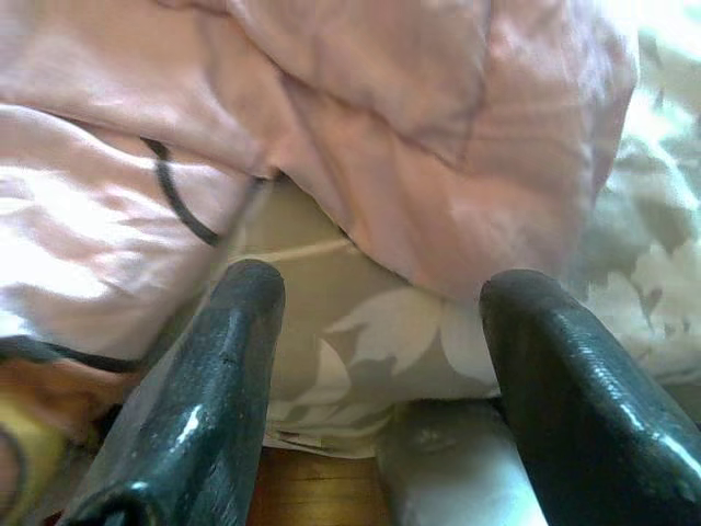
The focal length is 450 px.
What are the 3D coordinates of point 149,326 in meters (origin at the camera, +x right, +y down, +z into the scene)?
(-0.075, 0.024, 0.165)

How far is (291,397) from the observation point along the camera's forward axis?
0.213 meters

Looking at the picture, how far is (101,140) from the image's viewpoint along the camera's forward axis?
0.542ft

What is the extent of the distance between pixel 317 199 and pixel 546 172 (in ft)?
0.266

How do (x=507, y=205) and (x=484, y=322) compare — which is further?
(x=507, y=205)

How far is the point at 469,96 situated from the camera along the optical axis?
0.134 meters

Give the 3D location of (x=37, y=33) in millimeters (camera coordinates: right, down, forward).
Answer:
(-117, -86, 166)

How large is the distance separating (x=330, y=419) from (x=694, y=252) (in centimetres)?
18.6

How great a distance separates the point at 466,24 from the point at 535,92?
0.029 meters

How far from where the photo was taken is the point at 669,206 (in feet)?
0.582

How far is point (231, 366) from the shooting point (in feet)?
0.203

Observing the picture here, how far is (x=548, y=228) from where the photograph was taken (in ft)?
0.487

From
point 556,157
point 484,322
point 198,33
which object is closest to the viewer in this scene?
point 484,322

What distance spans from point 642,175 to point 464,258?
3.48 inches

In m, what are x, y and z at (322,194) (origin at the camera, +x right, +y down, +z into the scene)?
(-0.010, -0.026, 0.168)

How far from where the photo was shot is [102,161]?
0.529 feet

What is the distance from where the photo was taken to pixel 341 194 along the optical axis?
0.167 metres

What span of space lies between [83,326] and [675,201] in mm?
229

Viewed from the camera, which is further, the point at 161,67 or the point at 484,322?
the point at 161,67

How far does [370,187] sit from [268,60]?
58 millimetres

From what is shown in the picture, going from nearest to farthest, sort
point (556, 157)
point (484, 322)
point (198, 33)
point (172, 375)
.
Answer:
point (172, 375), point (484, 322), point (556, 157), point (198, 33)

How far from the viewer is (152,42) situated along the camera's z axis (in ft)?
0.537
